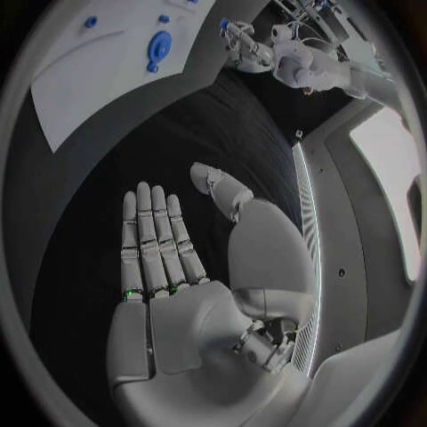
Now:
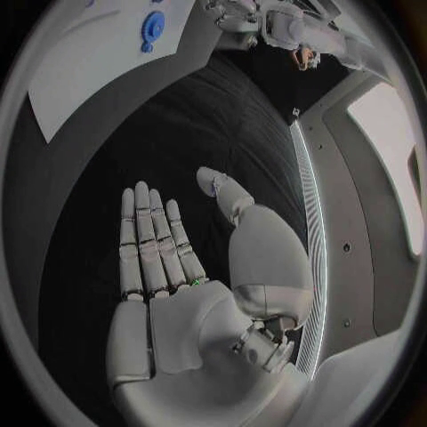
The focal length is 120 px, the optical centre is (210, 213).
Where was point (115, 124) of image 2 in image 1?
[119, 137]
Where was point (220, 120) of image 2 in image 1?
[223, 137]
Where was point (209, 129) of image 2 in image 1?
[212, 145]
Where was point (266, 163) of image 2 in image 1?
[266, 183]
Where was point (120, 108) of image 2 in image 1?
[125, 122]
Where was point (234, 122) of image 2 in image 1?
[237, 140]
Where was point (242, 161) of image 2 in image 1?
[242, 180]
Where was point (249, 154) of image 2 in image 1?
[250, 173]
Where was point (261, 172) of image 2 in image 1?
[260, 192]
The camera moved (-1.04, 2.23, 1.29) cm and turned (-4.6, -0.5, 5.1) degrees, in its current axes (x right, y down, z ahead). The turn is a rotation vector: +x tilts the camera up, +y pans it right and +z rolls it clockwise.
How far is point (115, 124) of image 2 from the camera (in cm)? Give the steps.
Same point in image 1: (119, 137)
Lens distortion: too large to triangulate
Depth by eye ~ 21.7 cm
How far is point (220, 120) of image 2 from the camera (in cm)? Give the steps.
Same point in image 1: (223, 137)
Lens distortion: too large to triangulate
Depth by eye ~ 102.5 cm
